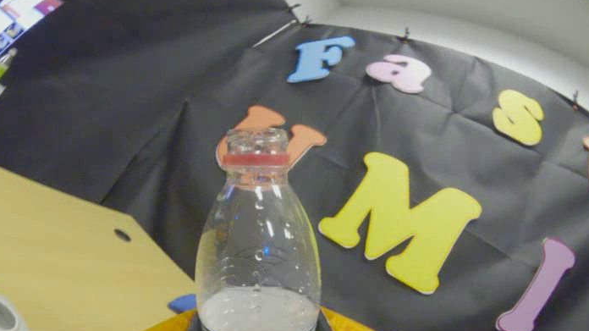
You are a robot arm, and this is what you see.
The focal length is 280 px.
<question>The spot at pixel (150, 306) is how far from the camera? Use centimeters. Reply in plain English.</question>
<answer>The distance between the lens and the spot at pixel (150, 306) is 41.7 cm.</answer>
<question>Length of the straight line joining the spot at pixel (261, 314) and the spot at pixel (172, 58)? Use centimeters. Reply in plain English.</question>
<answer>The spot at pixel (261, 314) and the spot at pixel (172, 58) are 126.0 cm apart.</answer>
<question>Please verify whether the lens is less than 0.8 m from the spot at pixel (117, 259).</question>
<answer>yes</answer>
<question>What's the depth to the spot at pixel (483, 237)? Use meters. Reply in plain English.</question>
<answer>In this image, the depth of the spot at pixel (483, 237) is roughly 0.534 m.</answer>
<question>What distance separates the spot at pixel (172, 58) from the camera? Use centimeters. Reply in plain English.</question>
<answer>From the lens, the spot at pixel (172, 58) is about 104.9 cm away.</answer>
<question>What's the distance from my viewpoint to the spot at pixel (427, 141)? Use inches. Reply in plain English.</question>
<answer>In camera coordinates, the spot at pixel (427, 141) has a depth of 29.8 in.</answer>
